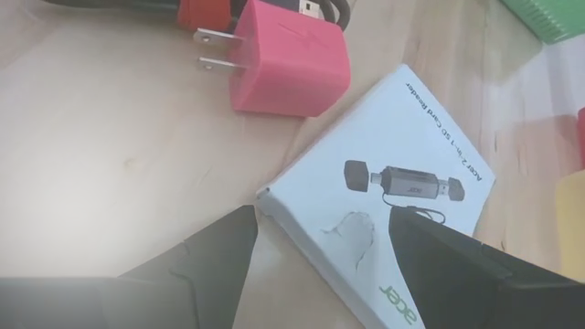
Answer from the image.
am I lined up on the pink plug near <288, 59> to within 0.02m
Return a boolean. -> false
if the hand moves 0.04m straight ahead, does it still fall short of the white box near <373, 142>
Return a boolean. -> false
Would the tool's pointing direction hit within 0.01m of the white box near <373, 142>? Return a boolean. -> false
